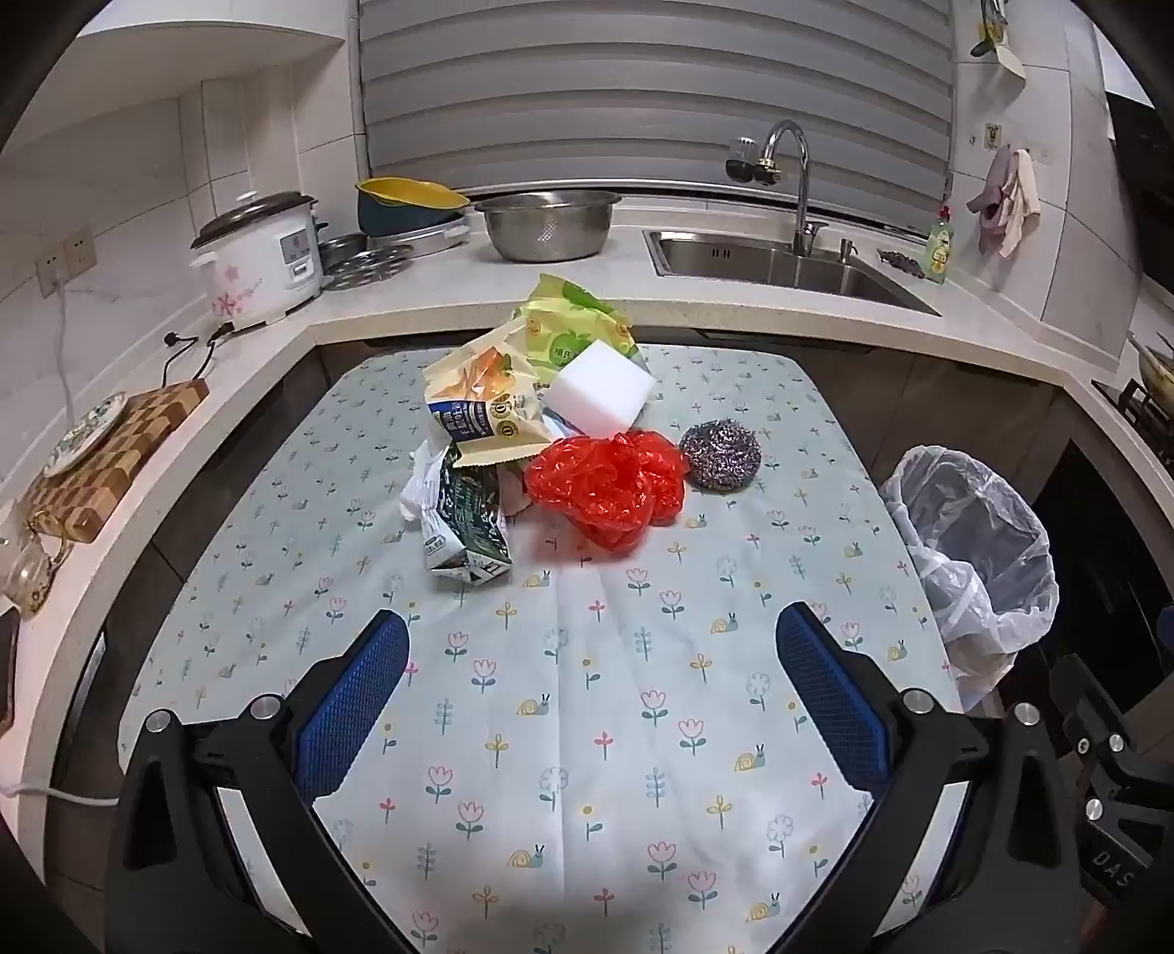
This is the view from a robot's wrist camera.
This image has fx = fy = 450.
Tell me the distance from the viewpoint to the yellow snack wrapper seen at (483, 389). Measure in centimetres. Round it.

34 cm.

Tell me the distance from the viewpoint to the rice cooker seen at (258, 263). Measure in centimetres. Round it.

55 cm.

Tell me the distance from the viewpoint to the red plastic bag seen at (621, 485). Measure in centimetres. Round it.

30 cm.

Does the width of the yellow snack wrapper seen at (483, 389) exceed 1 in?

Yes.

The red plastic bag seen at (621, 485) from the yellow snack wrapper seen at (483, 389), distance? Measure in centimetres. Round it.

13 cm.

